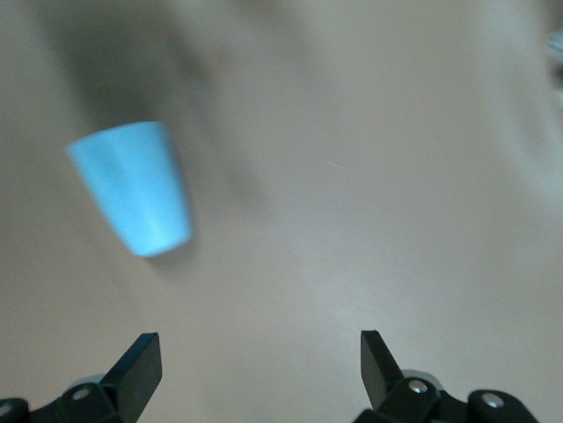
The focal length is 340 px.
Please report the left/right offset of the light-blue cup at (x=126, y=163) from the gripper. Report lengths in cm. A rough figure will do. From here, 12 cm to the left.
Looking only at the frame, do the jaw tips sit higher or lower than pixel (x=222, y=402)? In the frame, the jaw tips appear higher than pixel (x=222, y=402).
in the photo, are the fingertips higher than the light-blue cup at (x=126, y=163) No.
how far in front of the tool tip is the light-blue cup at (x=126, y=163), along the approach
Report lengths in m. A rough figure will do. 0.13 m along the approach axis.
